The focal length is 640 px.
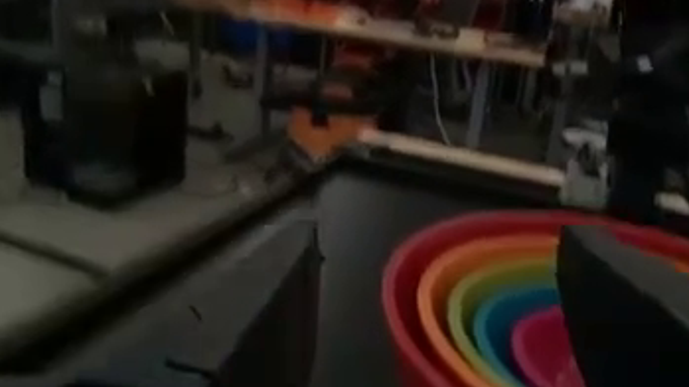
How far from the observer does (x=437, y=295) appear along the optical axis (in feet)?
1.17

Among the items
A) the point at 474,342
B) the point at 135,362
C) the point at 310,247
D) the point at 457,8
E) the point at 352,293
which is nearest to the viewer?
the point at 135,362

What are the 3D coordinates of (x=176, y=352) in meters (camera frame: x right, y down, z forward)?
(-0.016, 0.015, 0.065)

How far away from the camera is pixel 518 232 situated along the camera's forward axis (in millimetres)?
434

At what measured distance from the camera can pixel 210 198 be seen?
10.035 ft

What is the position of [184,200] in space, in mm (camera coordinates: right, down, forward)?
(-727, 26, 3015)

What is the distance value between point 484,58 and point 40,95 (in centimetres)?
197.2

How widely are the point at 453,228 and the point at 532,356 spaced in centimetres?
9.0

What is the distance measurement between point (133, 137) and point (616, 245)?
2883 mm

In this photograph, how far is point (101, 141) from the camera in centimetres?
283.4

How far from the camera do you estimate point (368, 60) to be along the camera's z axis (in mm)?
3224

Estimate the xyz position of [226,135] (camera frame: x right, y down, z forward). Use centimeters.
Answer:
(-68.9, -34.8, 381.9)

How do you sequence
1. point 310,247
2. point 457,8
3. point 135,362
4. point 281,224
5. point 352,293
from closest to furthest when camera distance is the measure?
point 135,362, point 310,247, point 352,293, point 281,224, point 457,8

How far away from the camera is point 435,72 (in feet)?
10.48

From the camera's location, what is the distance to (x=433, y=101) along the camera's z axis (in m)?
3.25

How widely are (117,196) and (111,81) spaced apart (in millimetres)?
507

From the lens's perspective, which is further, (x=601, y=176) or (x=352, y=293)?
(x=601, y=176)

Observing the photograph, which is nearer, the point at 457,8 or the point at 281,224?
the point at 281,224

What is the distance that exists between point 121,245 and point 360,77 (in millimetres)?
1310

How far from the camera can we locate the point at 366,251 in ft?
1.98

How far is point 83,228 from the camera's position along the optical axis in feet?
8.90

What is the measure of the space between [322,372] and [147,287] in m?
0.16
